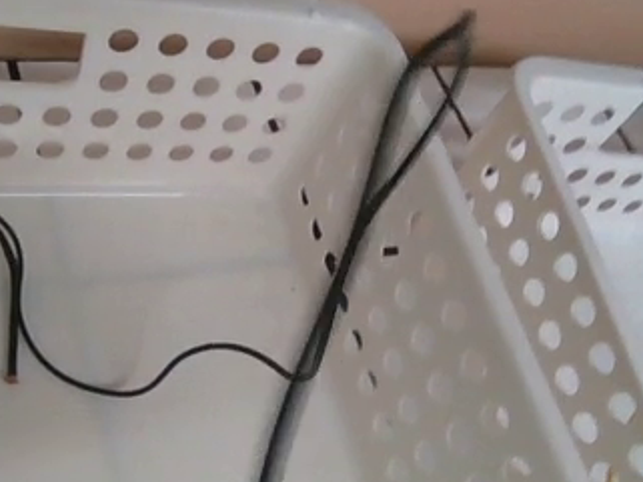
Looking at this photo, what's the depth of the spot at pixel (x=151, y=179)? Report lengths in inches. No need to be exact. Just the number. 11
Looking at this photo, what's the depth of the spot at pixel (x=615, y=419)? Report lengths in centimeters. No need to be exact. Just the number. 22
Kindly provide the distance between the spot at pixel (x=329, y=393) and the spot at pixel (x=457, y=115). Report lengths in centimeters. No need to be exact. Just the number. 16
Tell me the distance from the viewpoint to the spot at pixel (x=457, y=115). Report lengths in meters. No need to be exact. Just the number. 0.37
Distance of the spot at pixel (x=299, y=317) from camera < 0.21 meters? no
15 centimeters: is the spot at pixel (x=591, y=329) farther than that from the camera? yes
